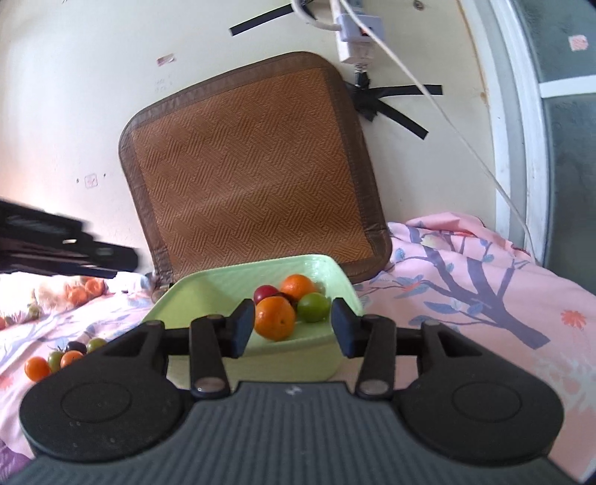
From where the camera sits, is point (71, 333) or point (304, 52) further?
point (304, 52)

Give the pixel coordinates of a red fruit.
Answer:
[265, 293]

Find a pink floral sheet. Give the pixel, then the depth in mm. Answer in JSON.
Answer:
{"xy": [466, 291], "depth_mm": 259}

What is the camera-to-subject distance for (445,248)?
0.358 m

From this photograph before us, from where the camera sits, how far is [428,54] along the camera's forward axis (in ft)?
1.169

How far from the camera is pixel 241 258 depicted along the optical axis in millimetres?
431

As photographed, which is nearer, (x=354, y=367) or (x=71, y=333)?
(x=354, y=367)

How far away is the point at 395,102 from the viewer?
38.5 centimetres

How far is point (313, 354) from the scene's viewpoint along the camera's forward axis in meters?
0.163

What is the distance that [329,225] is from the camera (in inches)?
16.36

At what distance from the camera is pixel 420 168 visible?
16.21 inches

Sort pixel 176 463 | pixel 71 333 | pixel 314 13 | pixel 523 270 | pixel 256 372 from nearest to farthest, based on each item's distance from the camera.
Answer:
pixel 176 463
pixel 256 372
pixel 523 270
pixel 71 333
pixel 314 13

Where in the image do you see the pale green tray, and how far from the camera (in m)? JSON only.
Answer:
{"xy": [194, 299], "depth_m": 0.296}

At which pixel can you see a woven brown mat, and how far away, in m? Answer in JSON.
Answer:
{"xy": [253, 175], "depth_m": 0.402}

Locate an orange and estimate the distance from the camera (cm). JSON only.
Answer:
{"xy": [275, 318], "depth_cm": 22.7}

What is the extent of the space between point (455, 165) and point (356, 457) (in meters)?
0.487

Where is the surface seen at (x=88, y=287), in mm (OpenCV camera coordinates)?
(-387, 89, 419)

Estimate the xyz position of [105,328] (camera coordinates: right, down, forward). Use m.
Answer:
(-0.250, 0.119, 0.298)

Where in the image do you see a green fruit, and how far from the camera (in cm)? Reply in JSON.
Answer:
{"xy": [314, 307], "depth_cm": 25.5}

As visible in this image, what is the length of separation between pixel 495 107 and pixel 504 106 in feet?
0.077

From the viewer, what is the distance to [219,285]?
31.5cm

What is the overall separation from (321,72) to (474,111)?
0.936ft

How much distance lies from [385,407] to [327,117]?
1.279 ft
